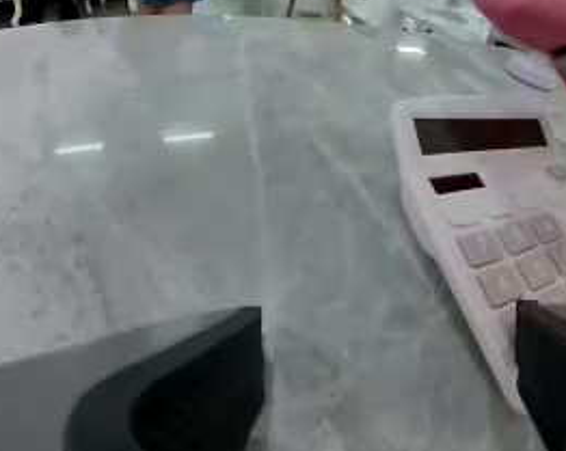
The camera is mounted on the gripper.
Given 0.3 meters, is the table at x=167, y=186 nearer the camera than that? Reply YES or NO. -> YES
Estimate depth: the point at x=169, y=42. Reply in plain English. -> Depth: 0.277 meters.
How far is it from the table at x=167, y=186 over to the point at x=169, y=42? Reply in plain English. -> It's about 0.190 meters.
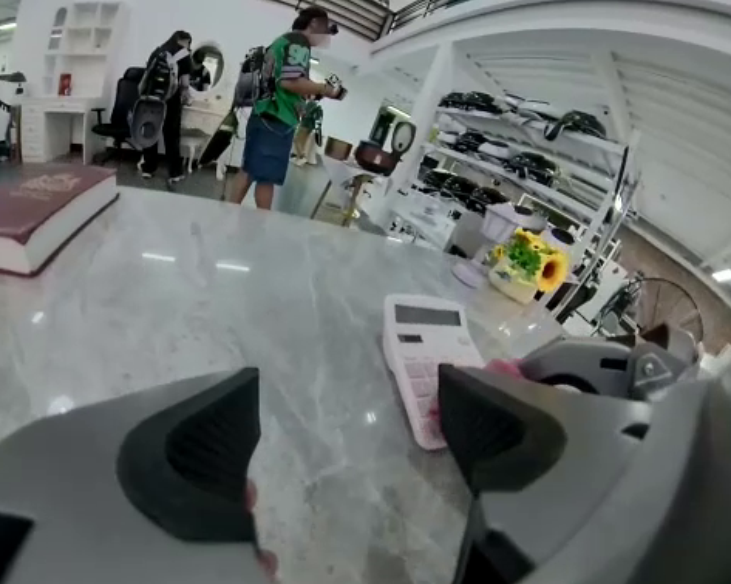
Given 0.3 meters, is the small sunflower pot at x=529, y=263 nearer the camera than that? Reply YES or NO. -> NO
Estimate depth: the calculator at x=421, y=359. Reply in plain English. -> Depth: 0.229 meters.
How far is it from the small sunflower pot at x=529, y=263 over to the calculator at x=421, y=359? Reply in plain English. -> It's about 0.417 meters.
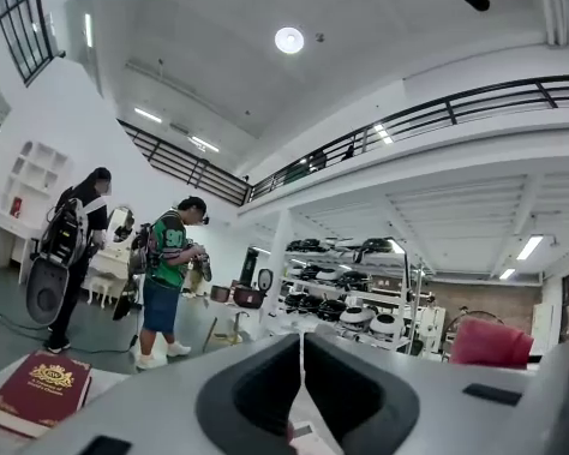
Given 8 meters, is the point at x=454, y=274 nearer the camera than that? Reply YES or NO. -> YES
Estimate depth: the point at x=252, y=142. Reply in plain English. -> Depth: 6.684 meters.
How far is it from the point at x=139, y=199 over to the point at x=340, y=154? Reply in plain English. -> It's about 3.491 meters.
